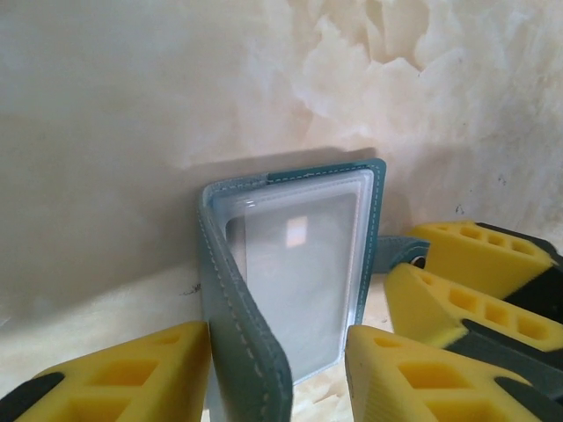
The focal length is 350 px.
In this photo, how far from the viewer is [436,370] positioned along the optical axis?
7.1cm

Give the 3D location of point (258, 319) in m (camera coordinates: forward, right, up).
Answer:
(0.068, -0.003, -0.021)

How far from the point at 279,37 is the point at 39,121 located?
7.2 centimetres

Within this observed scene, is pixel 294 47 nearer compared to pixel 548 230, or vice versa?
pixel 294 47

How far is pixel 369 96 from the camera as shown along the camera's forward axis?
14.0 cm

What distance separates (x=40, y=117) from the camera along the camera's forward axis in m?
0.080

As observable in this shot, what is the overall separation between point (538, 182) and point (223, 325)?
0.316m

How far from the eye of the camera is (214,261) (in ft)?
0.285

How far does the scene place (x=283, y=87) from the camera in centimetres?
11.5

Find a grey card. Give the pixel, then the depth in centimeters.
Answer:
(299, 272), 14.4 centimeters

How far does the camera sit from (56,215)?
89mm

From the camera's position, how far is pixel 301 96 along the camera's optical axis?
12.1 cm

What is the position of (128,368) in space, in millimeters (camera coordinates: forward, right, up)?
(72, -31, -33)

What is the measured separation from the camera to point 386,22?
13.2 cm

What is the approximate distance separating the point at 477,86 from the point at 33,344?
0.223 metres

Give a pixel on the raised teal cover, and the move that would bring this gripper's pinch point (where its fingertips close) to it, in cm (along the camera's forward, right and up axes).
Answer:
[251,352], offset (-3.1, -0.5, 0.9)

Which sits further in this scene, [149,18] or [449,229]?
[449,229]

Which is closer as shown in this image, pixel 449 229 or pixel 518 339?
pixel 518 339

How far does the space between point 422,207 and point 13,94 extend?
0.184 metres
